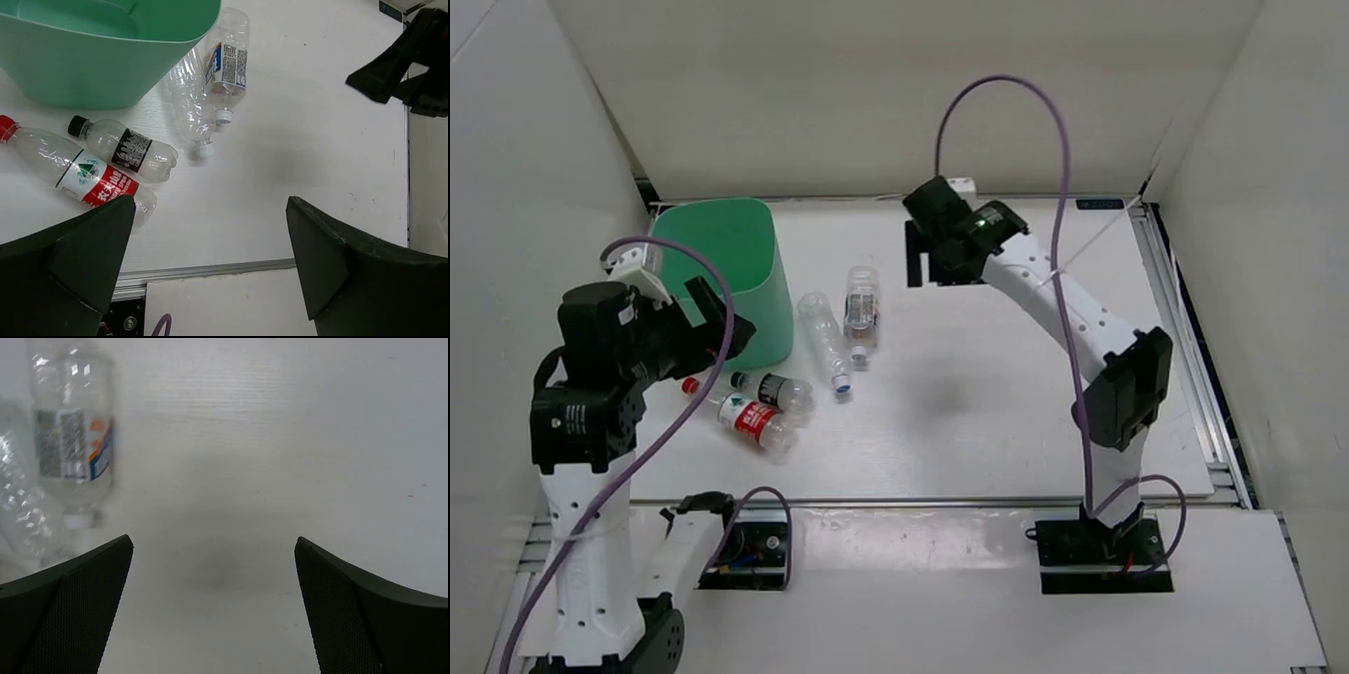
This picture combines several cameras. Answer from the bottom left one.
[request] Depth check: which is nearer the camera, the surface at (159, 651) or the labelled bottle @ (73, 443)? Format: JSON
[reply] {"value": "labelled bottle @ (73, 443)"}
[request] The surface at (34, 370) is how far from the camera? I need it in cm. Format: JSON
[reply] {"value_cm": 30.8}
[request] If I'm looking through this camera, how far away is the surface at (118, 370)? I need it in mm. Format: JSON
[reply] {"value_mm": 312}
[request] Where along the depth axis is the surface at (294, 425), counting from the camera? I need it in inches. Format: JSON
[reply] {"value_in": 13.2}
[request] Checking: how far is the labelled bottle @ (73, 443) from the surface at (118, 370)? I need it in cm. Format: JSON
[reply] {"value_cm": 10.8}
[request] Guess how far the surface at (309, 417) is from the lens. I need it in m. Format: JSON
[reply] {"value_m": 0.332}
